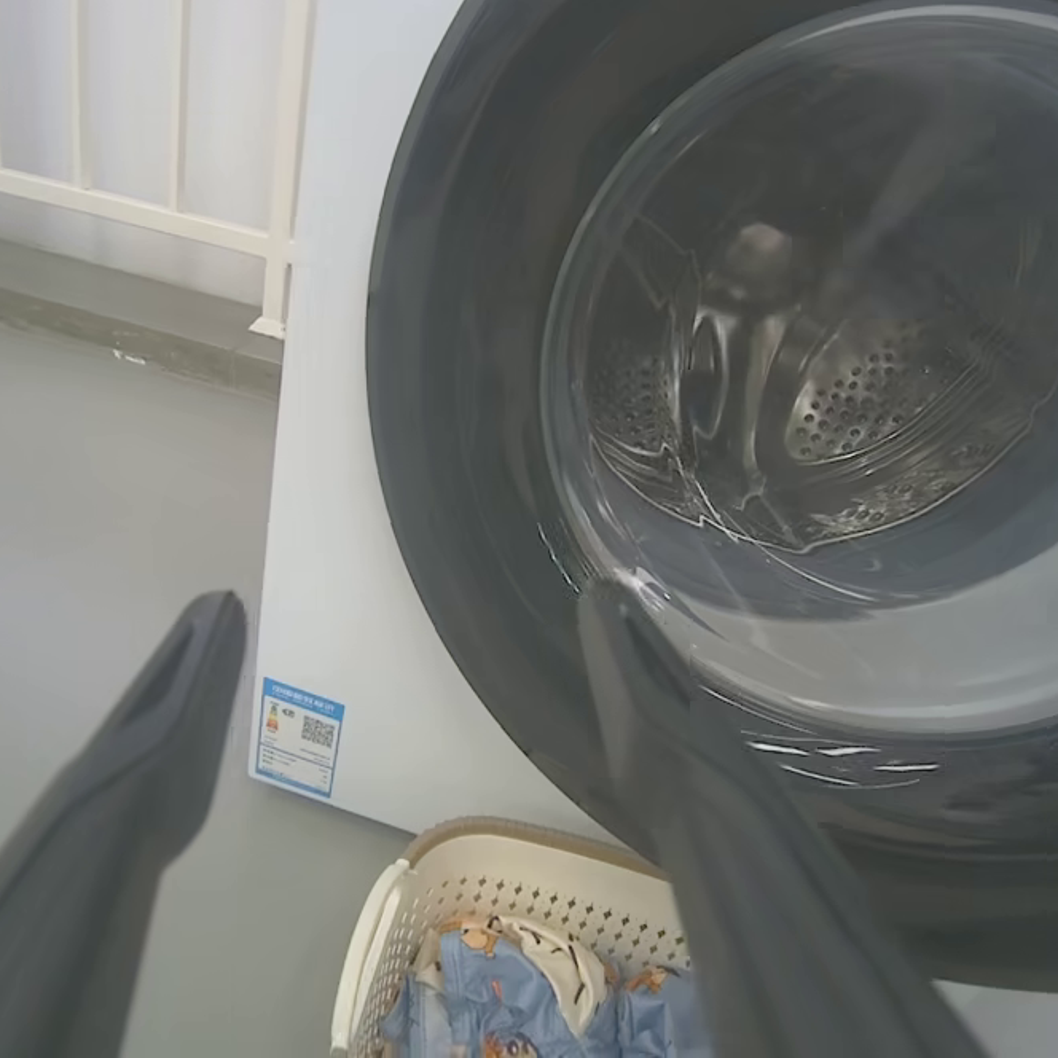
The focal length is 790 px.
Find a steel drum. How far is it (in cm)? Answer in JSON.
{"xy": [848, 387], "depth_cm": 44.4}
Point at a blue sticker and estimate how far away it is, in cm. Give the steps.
Position in the image: (295, 736)
Endpoints: (256, 732), (338, 744)
Size in pixels = √((338 - 256)² + (744 - 732)²) = 83 px
Actual size ≈ 6.9 cm
Depth = focal length × actual size / size in pixels = 790 × 6.9 / 83 = 65.7 cm
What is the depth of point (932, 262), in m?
0.396
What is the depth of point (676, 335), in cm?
44.7
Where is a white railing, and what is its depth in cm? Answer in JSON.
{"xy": [78, 74], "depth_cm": 128.4}
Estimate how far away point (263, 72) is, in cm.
124.0
